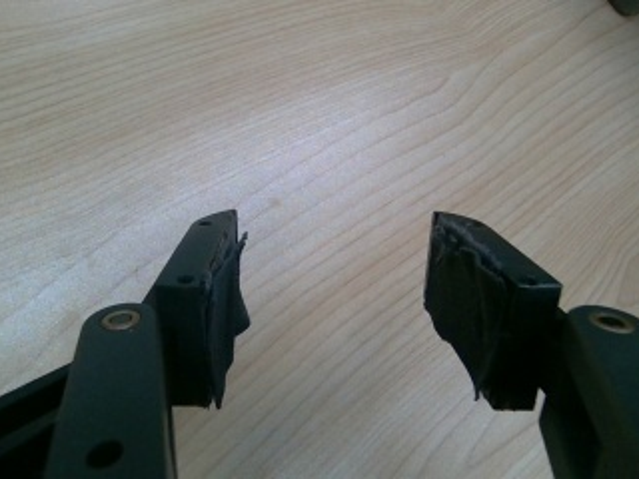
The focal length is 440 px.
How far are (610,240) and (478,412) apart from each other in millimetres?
114

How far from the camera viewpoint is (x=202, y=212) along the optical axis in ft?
0.481

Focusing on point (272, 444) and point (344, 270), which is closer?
point (272, 444)

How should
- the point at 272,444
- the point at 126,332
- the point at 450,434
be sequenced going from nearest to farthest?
the point at 126,332 < the point at 272,444 < the point at 450,434

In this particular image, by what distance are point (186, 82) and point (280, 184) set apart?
51mm

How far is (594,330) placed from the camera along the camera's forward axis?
6.9cm

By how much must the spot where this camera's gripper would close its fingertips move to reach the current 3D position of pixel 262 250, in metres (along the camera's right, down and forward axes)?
(-0.018, 0.008, 0.043)

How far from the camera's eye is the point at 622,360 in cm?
6.3

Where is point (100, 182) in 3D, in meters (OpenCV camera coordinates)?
(-0.071, -0.019, 0.137)

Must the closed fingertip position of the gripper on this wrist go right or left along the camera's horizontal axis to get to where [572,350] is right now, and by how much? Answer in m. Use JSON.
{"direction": "right", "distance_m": 0.041}

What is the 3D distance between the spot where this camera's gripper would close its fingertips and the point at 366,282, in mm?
61

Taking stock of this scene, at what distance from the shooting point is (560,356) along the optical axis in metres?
0.074

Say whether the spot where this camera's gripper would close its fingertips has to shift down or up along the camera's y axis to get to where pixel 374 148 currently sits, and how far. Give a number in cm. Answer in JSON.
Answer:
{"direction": "up", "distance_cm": 3.3}

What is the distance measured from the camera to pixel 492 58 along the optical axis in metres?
0.220

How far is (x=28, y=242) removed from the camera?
125 millimetres

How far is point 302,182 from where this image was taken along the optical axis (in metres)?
0.164

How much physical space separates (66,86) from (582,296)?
22.3cm

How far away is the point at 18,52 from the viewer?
0.138m

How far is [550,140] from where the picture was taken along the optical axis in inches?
8.61

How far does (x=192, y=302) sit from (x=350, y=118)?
5.01 inches

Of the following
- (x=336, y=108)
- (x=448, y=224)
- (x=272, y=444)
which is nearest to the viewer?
(x=448, y=224)

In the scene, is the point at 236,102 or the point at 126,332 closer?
the point at 126,332

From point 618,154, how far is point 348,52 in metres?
0.154

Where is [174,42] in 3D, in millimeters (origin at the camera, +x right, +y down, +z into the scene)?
(-55, -75, 160)

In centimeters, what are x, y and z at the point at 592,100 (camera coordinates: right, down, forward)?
(14.5, -7.4, 23.9)

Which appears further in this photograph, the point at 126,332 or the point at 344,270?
the point at 344,270

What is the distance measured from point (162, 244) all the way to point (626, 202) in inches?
8.78
